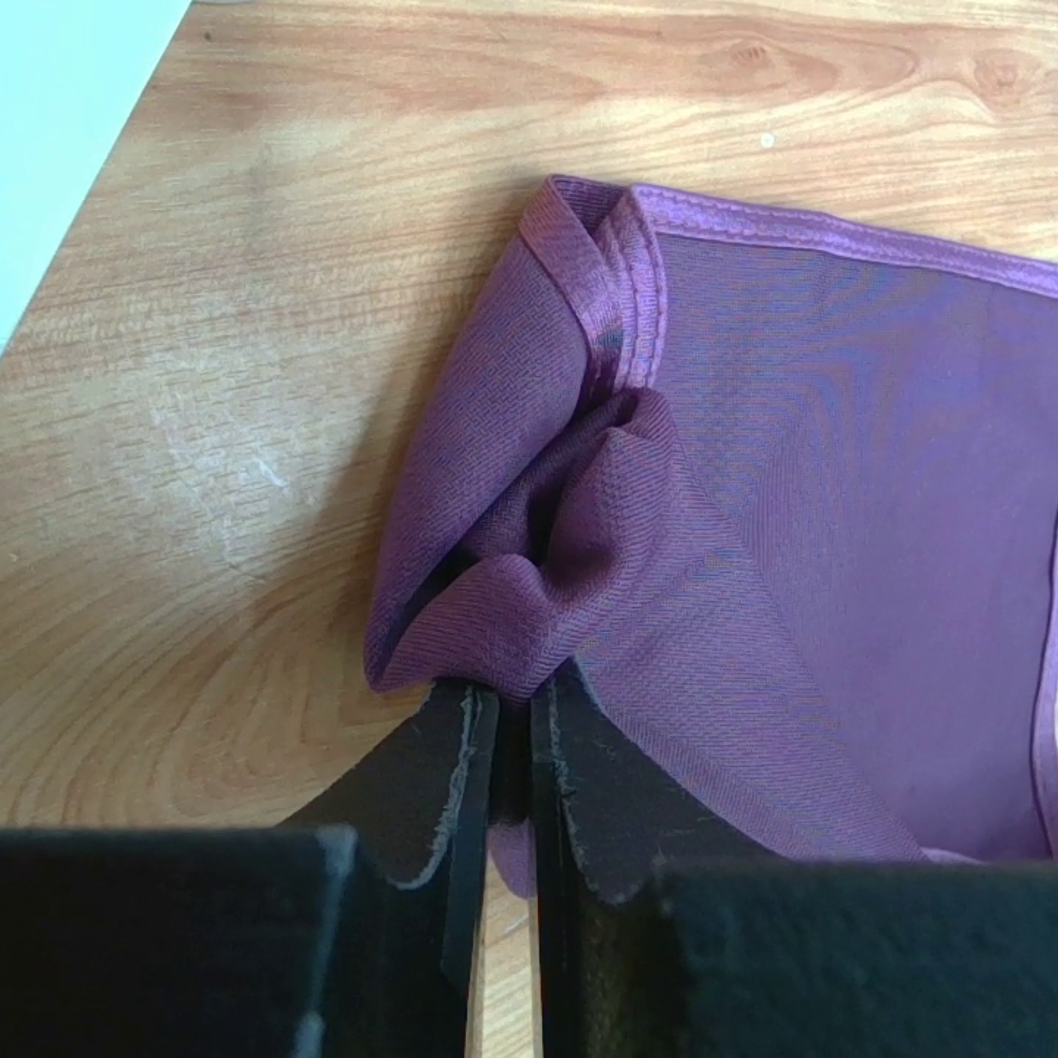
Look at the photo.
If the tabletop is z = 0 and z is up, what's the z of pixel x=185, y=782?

around 0.0 centimetres

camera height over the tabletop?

around 13.3 centimetres

